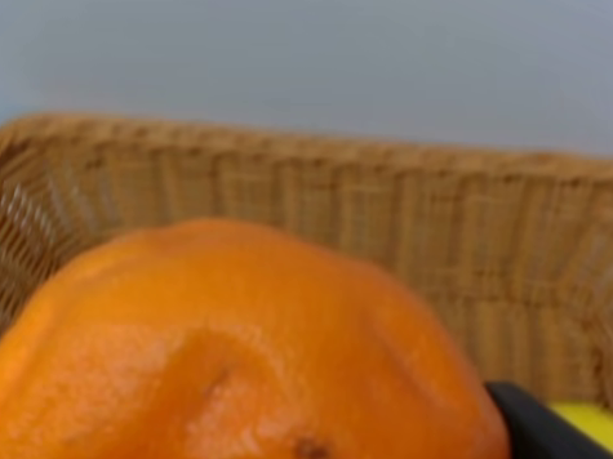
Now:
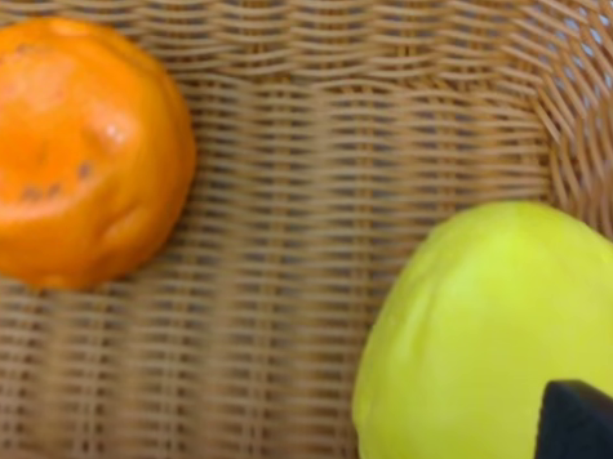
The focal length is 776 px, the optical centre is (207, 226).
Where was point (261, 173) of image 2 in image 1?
hidden
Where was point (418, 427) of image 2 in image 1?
out of view
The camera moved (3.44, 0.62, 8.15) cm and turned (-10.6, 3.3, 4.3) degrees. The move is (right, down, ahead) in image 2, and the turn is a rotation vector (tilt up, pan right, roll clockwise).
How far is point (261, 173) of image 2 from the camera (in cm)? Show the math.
In image 1: hidden, so can't triangulate
Depth: about 24.7 cm
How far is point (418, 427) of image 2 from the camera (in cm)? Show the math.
In image 1: out of view, so can't triangulate
Depth: about 16.9 cm
